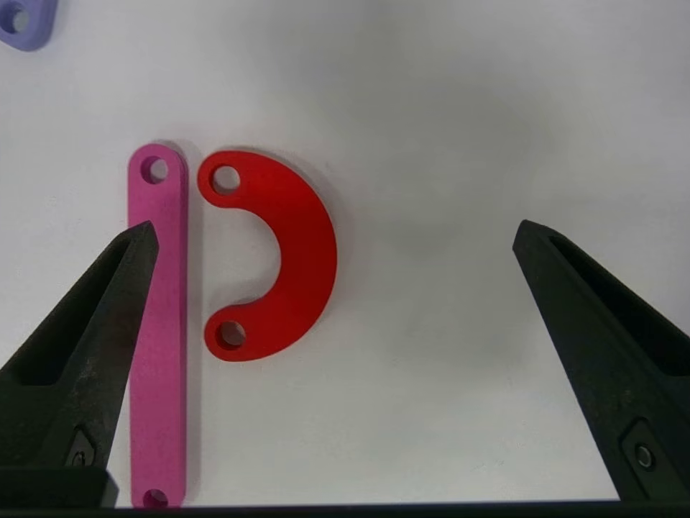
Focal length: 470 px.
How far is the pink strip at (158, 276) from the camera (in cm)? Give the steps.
True span ≈ 11.6 cm
Endpoints: (158, 144), (158, 489)
Apparent span = 489 - 144 = 345 px
Depth = focal length · true span / apparent span = 470 · 11.6 / 345 = 15.8 cm
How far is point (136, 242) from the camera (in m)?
0.109
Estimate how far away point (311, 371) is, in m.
0.157
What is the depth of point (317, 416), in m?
0.158
